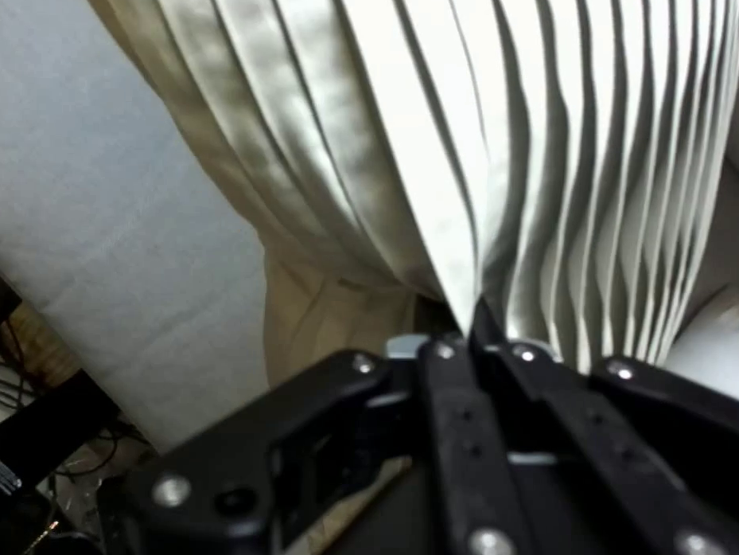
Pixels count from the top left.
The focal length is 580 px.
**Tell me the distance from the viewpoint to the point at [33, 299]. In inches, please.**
Around 22.8 in.

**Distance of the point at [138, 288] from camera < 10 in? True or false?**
False.

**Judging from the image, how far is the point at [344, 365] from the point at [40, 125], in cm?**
Around 55.6 cm.

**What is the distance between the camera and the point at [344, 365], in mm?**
Around 118 mm.

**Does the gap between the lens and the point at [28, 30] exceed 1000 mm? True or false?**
False.

